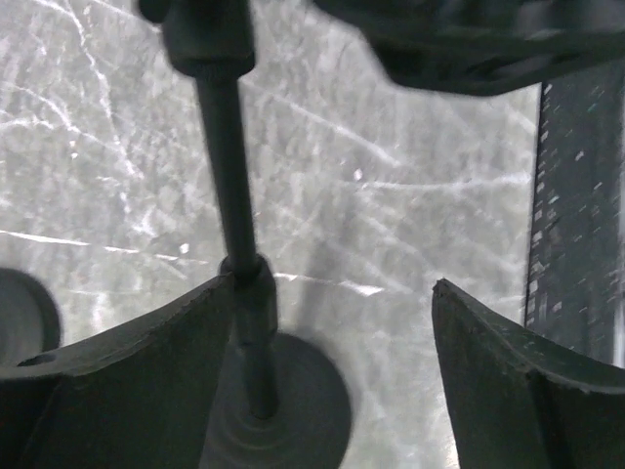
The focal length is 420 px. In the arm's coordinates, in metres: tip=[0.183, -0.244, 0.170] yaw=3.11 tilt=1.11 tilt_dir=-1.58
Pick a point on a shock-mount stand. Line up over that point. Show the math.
Shock-mount stand: at (301, 429)
Going straight down, the gripper lands at: (350, 310)
Gap right in the picture ≈ -0.032 m
Gap up in the picture ≈ -0.081 m
Picture right, in the arm's axes = (cos(yaw), sin(yaw)) = (cos(3.11), sin(3.11)) = (-1.000, 0.032)
Picture up, in the arm's axes = (-sin(yaw), cos(yaw)) = (-0.032, -1.000)
Move = gap right × picture right + gap up × picture up = -0.032 × (-1.000, 0.032) + (-0.081) × (-0.032, -1.000) = (0.035, 0.080) m
Target = tip + move = (0.183, -0.244) + (0.035, 0.080) = (0.218, -0.164) m
Distance to move = √(0.035² + 0.080²) = 0.087 m
Already lined up (within 0.02 m)? 0.087 ≥ 0.02, so no
